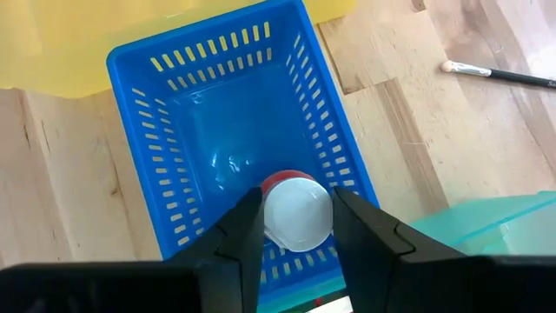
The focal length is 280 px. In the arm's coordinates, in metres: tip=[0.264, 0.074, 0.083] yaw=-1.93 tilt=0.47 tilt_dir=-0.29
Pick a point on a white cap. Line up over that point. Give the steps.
White cap: pixel (298, 203)
Going straight down, the gripper lands at: (303, 202)
Gap right in the picture: about -0.002 m
Gap up in the picture: about 0.000 m
Picture right, in the arm's axes = (cos(yaw), sin(yaw)) = (cos(-1.93), sin(-1.93)) = (-0.352, -0.936)
Picture up, in the arm's axes = (-sin(yaw), cos(yaw)) = (0.936, -0.352)
Move = gap right * picture right + gap up * picture up = -0.002 * (-0.352, -0.936) + 0.000 * (0.936, -0.352) = (0.001, 0.002) m
Target = tip + move = (0.264, 0.074) + (0.001, 0.002) = (0.265, 0.076) m
Distance to move = sqrt(0.001^2 + 0.002^2) = 0.002 m
Lined up before the move (within 0.02 m)? 0.002 < 0.02, so yes
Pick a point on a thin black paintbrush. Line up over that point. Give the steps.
Thin black paintbrush: pixel (450, 66)
Going straight down, the gripper lands at: (303, 202)
Gap right in the picture: about 0.120 m
Gap up in the picture: about 0.096 m
Picture right, in the arm's axes = (cos(yaw), sin(yaw)) = (cos(-1.93), sin(-1.93)) = (-0.352, -0.936)
Picture up, in the arm's axes = (-sin(yaw), cos(yaw)) = (0.936, -0.352)
Move = gap right * picture right + gap up * picture up = 0.120 * (-0.352, -0.936) + 0.096 * (0.936, -0.352) = (0.048, -0.146) m
Target = tip + move = (0.264, 0.074) + (0.048, -0.146) = (0.312, -0.072) m
Distance to move = sqrt(0.048^2 + (-0.146)^2) = 0.154 m
Lined up before the move (within 0.02 m)? 0.154 >= 0.02, so no
